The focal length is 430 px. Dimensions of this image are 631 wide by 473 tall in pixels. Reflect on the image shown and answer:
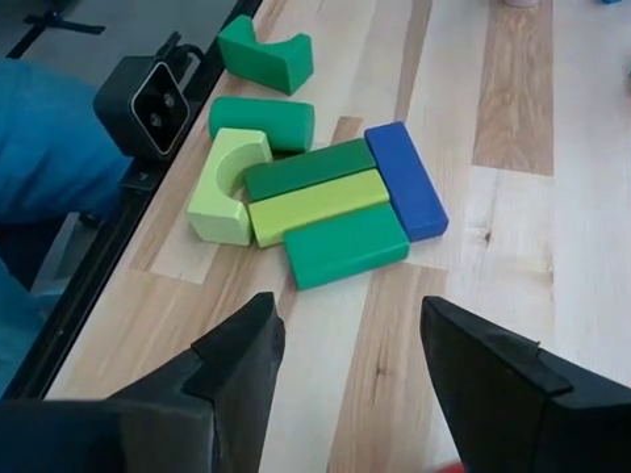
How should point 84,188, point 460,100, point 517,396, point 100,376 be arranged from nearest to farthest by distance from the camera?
point 517,396
point 100,376
point 460,100
point 84,188

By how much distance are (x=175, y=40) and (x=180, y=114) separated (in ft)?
0.170

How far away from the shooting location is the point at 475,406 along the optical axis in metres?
0.078

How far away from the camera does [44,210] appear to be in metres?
0.683

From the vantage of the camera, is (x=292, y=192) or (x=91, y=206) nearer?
(x=292, y=192)

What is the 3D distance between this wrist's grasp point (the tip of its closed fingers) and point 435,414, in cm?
10.7

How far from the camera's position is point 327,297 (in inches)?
8.65

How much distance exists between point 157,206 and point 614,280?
0.830 ft

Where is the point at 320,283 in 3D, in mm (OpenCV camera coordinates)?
(2, 24, 217)

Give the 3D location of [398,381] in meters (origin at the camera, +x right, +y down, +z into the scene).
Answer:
(0.038, 0.067, 0.196)

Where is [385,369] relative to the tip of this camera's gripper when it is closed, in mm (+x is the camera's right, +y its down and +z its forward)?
(23, 43, 89)

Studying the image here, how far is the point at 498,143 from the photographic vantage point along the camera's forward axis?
0.262 m

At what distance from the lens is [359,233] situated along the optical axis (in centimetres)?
22.3

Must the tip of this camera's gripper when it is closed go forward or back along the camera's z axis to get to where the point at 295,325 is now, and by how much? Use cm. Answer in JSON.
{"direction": "forward", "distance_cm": 10.4}

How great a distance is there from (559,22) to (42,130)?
664mm

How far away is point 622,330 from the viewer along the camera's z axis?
198 millimetres

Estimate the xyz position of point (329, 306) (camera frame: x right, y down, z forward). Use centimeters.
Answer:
(0.7, 3.6, 21.7)

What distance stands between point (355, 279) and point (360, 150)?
78mm

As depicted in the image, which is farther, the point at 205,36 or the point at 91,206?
the point at 205,36

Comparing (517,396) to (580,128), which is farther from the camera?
(580,128)

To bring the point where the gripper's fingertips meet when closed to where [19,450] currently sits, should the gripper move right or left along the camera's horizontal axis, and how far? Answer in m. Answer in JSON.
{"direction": "left", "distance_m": 0.035}

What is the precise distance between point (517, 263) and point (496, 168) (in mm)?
63

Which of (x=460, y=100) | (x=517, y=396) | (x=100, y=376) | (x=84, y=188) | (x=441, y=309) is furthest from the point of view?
(x=84, y=188)

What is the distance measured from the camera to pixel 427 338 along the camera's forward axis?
101 mm

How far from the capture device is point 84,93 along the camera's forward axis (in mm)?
676

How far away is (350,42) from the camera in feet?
1.067

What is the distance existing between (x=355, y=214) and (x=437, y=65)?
0.149 metres
